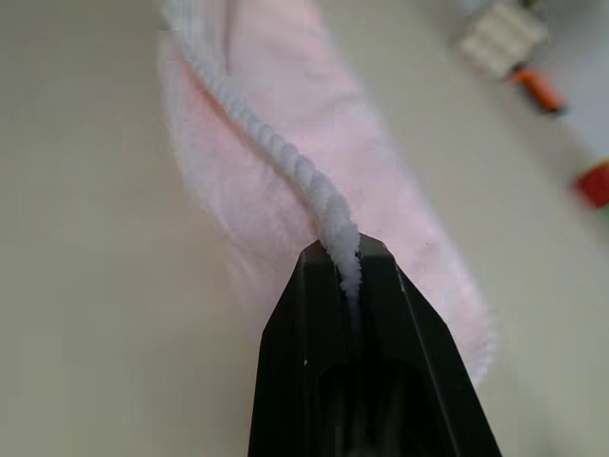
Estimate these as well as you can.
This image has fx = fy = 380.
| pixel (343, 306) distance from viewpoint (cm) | 6.8 |
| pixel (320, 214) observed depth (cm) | 8.9 |
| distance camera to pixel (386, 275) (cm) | 6.9 |
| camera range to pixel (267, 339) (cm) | 6.4 |
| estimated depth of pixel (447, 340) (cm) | 6.3 |
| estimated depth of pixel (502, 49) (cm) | 49.9 |
